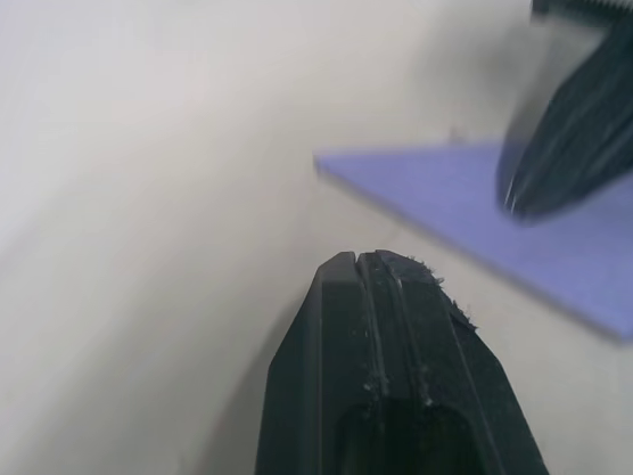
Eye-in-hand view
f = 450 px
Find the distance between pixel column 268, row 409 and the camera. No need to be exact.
Somewhere near 6 centimeters.
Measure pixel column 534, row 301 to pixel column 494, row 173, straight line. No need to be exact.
It comes to 4 centimeters.
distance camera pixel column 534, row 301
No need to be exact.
I'd say 12 centimeters.
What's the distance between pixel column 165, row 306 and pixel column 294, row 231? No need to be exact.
Somewhere around 4 centimeters.
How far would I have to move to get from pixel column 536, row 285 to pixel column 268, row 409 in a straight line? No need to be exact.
Straight line: 9 centimeters.
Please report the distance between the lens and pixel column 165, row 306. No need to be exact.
The camera is 11 centimeters from pixel column 165, row 306.
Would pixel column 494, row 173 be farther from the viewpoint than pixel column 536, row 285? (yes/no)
Yes
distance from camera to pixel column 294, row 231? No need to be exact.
About 13 centimeters.
